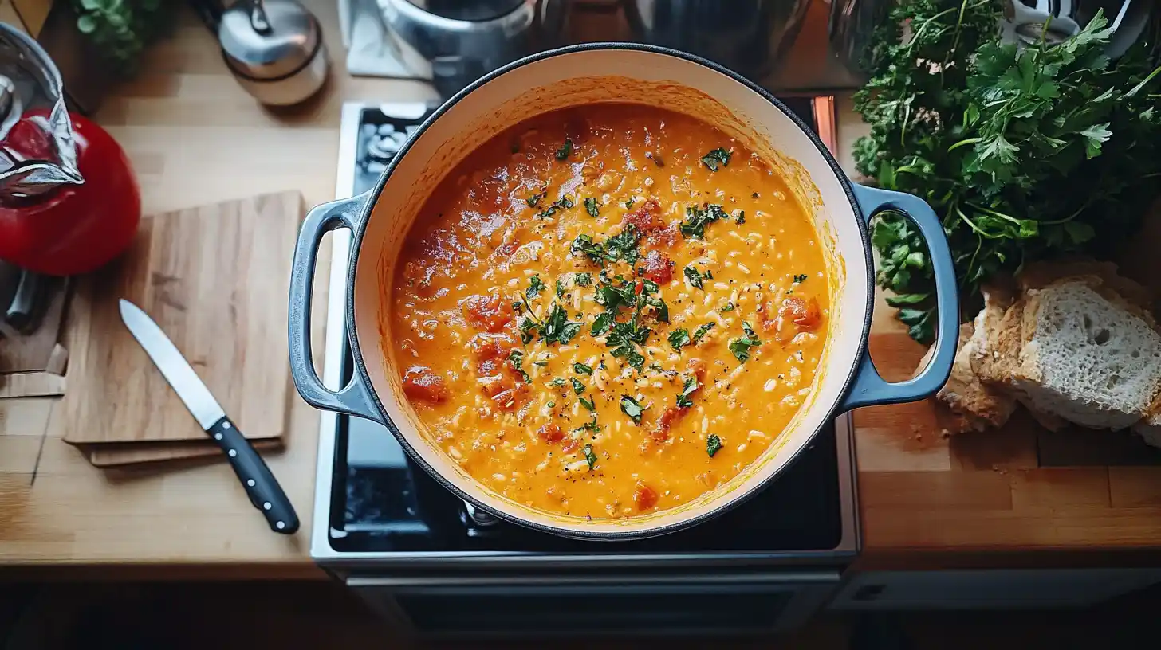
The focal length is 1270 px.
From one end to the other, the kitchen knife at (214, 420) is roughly 22.5cm.
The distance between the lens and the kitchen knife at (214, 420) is 99.1cm.
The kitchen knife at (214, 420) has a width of 2.2cm.
